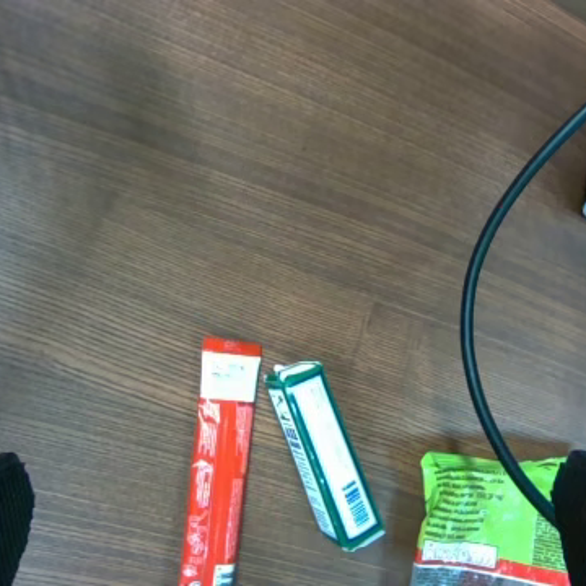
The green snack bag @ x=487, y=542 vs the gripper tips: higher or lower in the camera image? In the camera image, the green snack bag @ x=487, y=542 appears lower than the gripper tips.
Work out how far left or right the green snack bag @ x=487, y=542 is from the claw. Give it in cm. 11.2 cm to the right to line up with the green snack bag @ x=487, y=542.
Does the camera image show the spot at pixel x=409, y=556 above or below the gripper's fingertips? In the camera image, the spot at pixel x=409, y=556 is below the gripper's fingertips.
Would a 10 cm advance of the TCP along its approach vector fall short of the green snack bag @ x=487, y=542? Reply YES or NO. YES
